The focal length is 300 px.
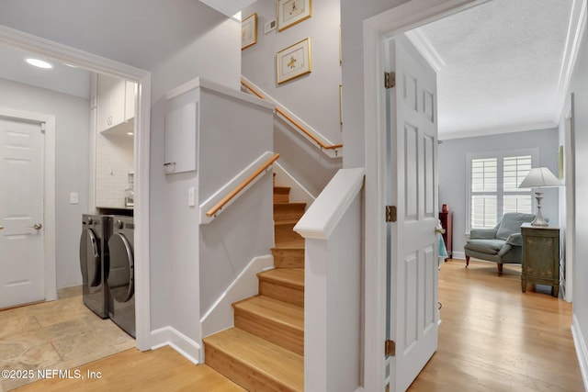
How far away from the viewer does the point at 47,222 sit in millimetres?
3432

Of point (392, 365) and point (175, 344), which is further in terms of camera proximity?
point (175, 344)

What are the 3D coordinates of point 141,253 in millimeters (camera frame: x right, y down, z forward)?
(-1163, 440, 2293)

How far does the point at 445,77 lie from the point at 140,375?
4.04m

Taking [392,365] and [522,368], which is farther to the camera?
[522,368]

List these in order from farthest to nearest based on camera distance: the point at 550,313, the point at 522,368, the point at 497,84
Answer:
the point at 497,84, the point at 550,313, the point at 522,368

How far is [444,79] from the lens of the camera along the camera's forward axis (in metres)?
3.54

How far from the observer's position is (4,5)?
68.4 inches

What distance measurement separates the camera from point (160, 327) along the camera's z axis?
2393 millimetres

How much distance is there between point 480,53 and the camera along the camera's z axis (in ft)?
9.57

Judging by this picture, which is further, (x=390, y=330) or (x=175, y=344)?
(x=175, y=344)

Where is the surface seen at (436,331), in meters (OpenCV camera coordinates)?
(1.12, 1.06, 2.36)

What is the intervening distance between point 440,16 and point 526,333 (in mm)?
2733

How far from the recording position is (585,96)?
2135mm

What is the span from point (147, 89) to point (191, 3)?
34.6 inches

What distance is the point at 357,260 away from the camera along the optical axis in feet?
5.48

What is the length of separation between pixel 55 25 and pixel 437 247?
120 inches

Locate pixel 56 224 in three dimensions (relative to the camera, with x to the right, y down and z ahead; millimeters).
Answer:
(-2837, 340, 3604)

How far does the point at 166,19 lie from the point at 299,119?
1.83 m

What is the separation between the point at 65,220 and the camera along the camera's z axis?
3.68 meters

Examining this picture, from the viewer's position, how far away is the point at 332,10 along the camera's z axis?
3.49 m

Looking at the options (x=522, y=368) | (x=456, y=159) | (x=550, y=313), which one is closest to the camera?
(x=522, y=368)

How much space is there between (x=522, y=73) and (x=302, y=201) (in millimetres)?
2861
